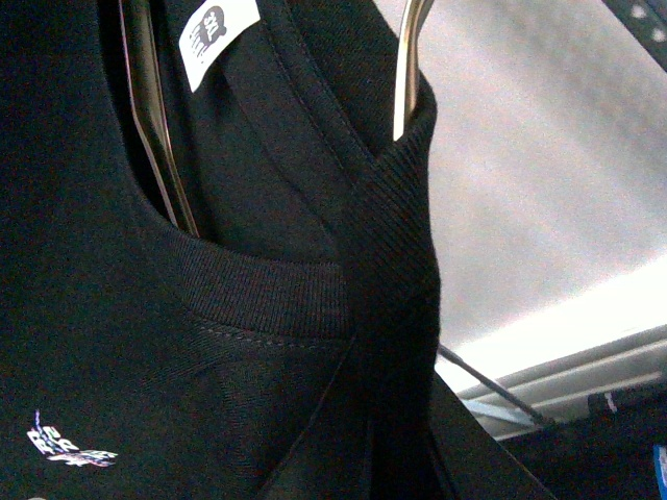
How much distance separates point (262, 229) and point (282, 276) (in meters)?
0.02

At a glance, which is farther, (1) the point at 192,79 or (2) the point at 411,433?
(1) the point at 192,79

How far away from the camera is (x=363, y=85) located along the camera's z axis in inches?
3.09

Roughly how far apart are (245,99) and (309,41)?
2.4 centimetres

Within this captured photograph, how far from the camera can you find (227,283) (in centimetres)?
9.3

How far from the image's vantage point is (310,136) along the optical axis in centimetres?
8.7

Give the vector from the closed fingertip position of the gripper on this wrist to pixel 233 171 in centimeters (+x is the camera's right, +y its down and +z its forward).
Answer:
(-3.7, -4.1, 0.8)

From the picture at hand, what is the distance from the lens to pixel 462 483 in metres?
0.06

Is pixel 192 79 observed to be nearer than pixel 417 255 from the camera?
No

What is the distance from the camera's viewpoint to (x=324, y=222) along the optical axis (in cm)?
9.3

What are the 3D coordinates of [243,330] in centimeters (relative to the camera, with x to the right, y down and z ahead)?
(-1.9, 1.6, 9.0)

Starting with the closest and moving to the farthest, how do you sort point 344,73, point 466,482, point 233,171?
1. point 466,482
2. point 344,73
3. point 233,171

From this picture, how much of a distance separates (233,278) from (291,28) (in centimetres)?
5.4

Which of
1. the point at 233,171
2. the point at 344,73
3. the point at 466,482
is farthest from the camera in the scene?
the point at 233,171

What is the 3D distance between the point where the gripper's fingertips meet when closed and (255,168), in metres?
0.05

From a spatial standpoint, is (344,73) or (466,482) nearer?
(466,482)

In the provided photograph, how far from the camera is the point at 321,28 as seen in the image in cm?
8.2

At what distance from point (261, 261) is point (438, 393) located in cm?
4.5

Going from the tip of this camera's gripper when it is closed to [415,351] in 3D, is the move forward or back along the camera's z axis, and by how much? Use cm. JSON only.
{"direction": "back", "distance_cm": 3.2}

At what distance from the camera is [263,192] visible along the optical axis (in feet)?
0.34

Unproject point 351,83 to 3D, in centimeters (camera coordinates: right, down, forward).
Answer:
(0.4, -3.3, 7.9)

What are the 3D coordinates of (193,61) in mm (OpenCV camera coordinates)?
(-40, -55, 117)

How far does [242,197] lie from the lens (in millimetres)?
108

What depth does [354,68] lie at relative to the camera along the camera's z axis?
0.261 ft

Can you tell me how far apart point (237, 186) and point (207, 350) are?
0.04 m
